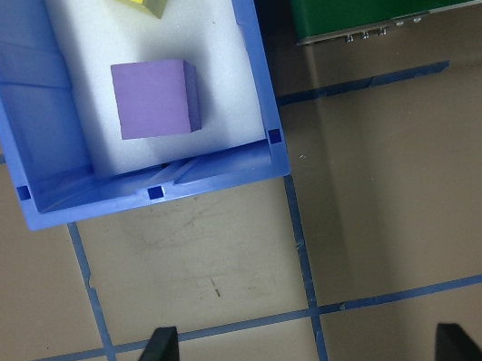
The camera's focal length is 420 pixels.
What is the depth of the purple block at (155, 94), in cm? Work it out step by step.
Physical size ≈ 5.8 cm
Edges: (152, 61), (160, 135)
Apparent size = sqrt((160 - 152)^2 + (135 - 61)^2) = 74 px
Distance = focal length * physical size / apparent size = 420 * 5.8 / 74 = 32.9 cm
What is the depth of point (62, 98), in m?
0.375
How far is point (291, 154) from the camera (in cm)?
43.9
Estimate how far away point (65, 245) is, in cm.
45.9
